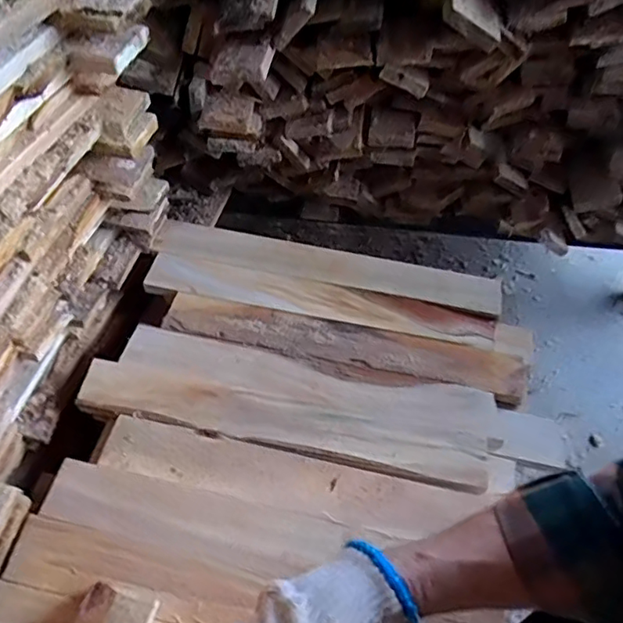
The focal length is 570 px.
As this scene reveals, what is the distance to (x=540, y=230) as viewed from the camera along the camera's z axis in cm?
103.9

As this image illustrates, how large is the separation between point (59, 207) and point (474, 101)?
66.9cm

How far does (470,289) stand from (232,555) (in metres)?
0.475

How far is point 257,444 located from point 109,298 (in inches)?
12.54

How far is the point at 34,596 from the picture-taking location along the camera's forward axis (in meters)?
0.534

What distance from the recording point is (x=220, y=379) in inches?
27.15

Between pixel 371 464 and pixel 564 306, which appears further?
pixel 564 306

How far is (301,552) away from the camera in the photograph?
0.581 m

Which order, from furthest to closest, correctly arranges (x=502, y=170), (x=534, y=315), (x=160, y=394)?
(x=534, y=315), (x=502, y=170), (x=160, y=394)

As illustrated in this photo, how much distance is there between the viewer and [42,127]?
56.7 centimetres

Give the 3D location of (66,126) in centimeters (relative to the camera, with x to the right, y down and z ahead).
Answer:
(-25.8, -19.5, 58.9)

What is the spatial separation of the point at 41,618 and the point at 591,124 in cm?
102.2

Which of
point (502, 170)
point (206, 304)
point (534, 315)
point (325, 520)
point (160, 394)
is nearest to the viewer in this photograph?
point (325, 520)

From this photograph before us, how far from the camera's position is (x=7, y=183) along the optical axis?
20.89 inches

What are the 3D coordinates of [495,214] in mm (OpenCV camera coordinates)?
(350, -185, 1085)

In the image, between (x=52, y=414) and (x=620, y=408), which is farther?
(x=620, y=408)

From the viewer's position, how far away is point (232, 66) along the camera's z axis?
2.345 ft

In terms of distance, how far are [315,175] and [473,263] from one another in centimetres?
55.6

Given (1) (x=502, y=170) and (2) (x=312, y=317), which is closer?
(2) (x=312, y=317)

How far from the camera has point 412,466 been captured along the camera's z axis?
641mm

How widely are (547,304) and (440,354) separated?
654 mm

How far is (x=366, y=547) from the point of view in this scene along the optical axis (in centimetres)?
33.8

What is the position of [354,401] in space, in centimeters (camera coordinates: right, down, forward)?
(5.2, 10.8, 69.0)
